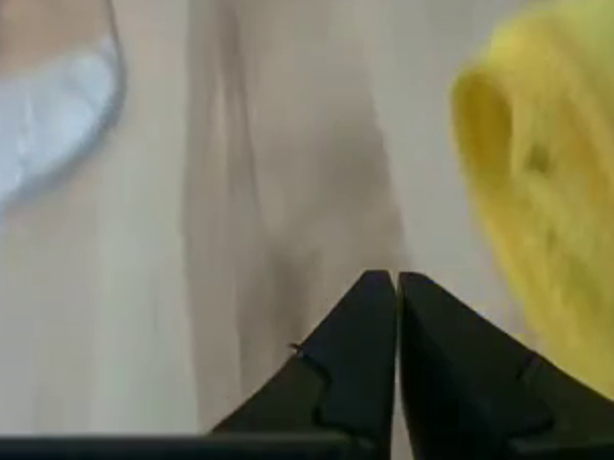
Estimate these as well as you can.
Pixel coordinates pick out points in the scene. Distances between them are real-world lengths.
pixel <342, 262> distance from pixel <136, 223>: 3 in
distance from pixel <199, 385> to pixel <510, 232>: 3 in
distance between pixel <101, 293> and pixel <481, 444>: 6 in
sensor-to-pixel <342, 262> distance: 6 in
